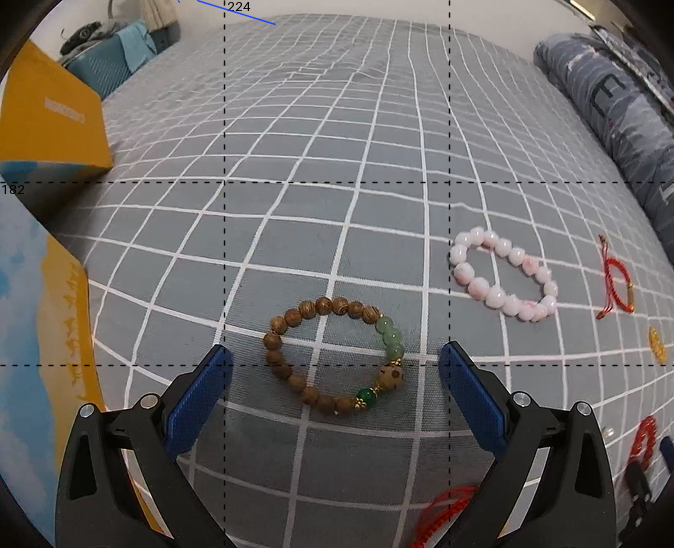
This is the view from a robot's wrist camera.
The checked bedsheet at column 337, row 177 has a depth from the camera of 181 mm.
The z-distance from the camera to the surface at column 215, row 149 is 207 mm.
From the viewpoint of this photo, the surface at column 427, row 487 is 83 mm away.
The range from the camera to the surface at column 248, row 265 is 140 mm.
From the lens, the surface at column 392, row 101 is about 268 mm away.
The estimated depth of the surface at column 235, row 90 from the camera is 301 mm.
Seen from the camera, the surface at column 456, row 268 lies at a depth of 137 mm.
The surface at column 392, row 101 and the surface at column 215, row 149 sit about 221 mm from each other.
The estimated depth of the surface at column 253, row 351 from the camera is 116 mm.
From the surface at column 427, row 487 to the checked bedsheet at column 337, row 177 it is 199 mm.
